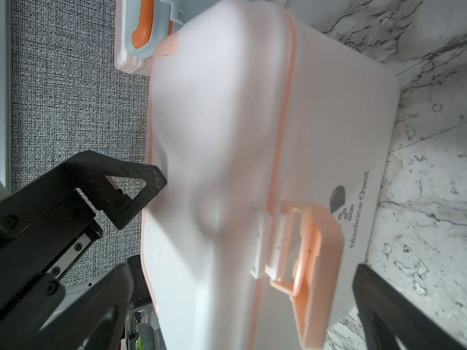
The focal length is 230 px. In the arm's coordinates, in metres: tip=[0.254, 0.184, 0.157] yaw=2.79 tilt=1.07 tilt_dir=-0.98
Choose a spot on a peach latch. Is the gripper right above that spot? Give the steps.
Peach latch: at (311, 288)
Spot straight below the gripper: (277, 269)
Offset right in the picture ≈ 0.017 m
Offset up in the picture ≈ -0.001 m
Picture right, in the arm's axes = (cos(yaw), sin(yaw)) = (cos(2.79), sin(2.79)) = (-0.939, 0.344)
Picture up, in the arm's axes = (-sin(yaw), cos(yaw)) = (-0.344, -0.939)
Move = offset right × picture right + offset up × picture up = 0.017 × (-0.939, 0.344) + (-0.001) × (-0.344, -0.939) = (-0.016, 0.007) m
New position = tip + move = (0.254, 0.184) + (-0.016, 0.007) = (0.238, 0.191) m
Length of the move = √((-0.016)² + 0.007²) = 0.017 m
Lined up (within 0.02 m)? 0.017 < 0.02, so yes
